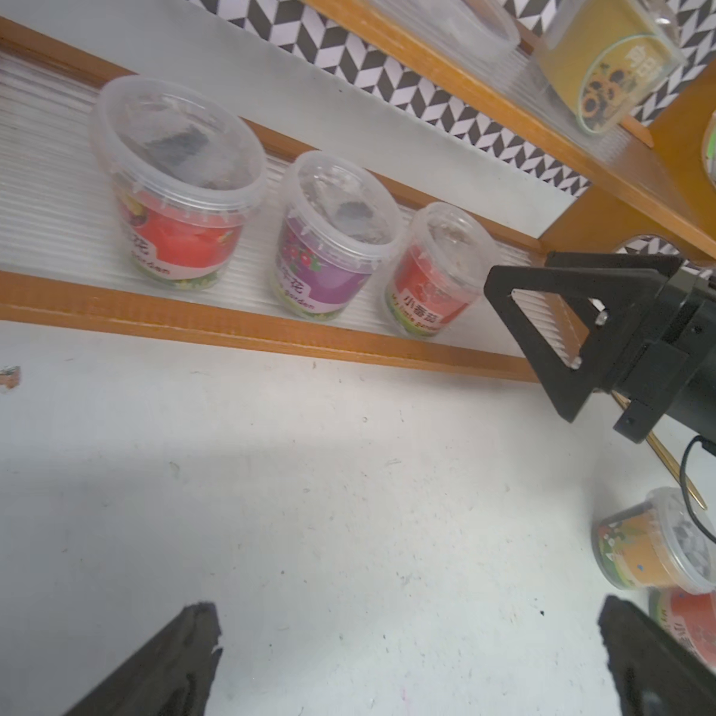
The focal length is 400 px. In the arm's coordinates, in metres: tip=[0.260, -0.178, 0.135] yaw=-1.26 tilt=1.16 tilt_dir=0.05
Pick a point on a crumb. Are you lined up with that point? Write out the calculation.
Crumb: pixel (6, 377)
Going straight down, the gripper lands at: (254, 648)
Gap right in the picture ≈ -0.128 m
Gap up in the picture ≈ 0.091 m
Picture right, in the arm's axes = (cos(yaw), sin(yaw)) = (cos(-1.26), sin(-1.26)) = (0.306, -0.952)
Picture up, in the arm's axes = (-sin(yaw), cos(yaw)) = (0.952, 0.306)
Move = gap right × picture right + gap up × picture up = -0.128 × (0.306, -0.952) + 0.091 × (0.952, 0.306) = (0.047, 0.150) m
Target = tip + move = (0.260, -0.178) + (0.047, 0.150) = (0.307, -0.028) m
Length of the move = √(0.047² + 0.150²) = 0.157 m
Lined up (within 0.02 m)? 0.157 ≥ 0.02, so no
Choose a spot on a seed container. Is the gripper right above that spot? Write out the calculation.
Seed container: pixel (438, 265)
Going straight down, the gripper lands at: (254, 648)
Gap right in the picture ≈ 0.056 m
Gap up in the picture ≈ 0.189 m
Picture right, in the arm's axes = (cos(yaw), sin(yaw)) = (cos(-1.26), sin(-1.26)) = (0.306, -0.952)
Picture up, in the arm's axes = (-sin(yaw), cos(yaw)) = (0.952, 0.306)
Move = gap right × picture right + gap up × picture up = 0.056 × (0.306, -0.952) + 0.189 × (0.952, 0.306) = (0.197, 0.005) m
Target = tip + move = (0.260, -0.178) + (0.197, 0.005) = (0.457, -0.173) m
Length of the move = √(0.197² + 0.005²) = 0.197 m
Lined up (within 0.02 m)? 0.197 ≥ 0.02, so no
